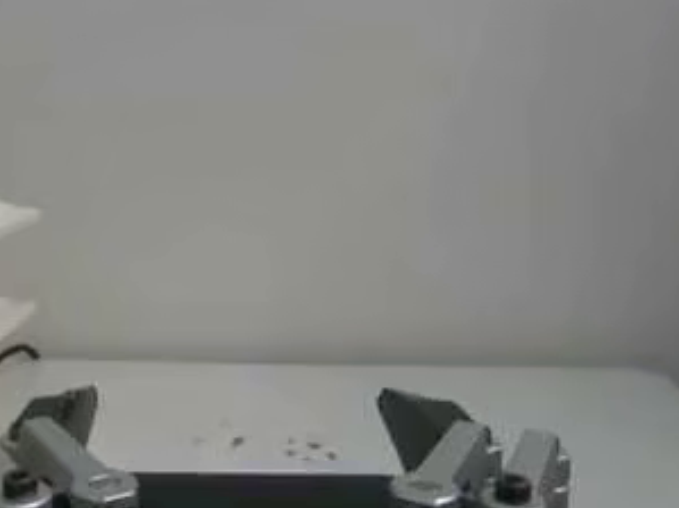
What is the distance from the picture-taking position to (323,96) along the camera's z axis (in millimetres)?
648

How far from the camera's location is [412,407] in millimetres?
214

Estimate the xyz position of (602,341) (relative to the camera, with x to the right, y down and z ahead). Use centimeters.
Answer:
(23.3, 7.8, 72.8)

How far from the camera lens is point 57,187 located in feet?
2.136

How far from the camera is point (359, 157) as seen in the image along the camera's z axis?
2.180 ft

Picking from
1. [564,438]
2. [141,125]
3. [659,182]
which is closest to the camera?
[564,438]

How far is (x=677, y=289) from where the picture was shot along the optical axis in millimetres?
722

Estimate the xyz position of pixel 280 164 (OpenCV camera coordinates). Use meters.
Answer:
(-0.054, -0.080, 0.660)

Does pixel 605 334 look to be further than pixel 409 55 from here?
Yes

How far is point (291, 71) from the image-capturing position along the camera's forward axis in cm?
63.9

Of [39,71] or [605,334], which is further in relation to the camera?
[605,334]

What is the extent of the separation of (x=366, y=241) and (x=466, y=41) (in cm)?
19.0

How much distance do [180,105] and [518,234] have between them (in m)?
0.320

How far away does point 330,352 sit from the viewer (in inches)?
27.67

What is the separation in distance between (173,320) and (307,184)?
178 mm

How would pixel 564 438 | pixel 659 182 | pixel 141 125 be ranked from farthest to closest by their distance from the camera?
pixel 659 182 → pixel 141 125 → pixel 564 438

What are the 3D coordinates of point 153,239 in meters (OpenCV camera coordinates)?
(-0.171, -0.013, 0.666)

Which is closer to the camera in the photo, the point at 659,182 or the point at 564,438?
the point at 564,438

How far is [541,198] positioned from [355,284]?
17.8 centimetres

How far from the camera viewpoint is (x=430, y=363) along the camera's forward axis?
2.330 feet

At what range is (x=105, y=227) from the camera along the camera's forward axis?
2.171 feet

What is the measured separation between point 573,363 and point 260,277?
0.975 ft
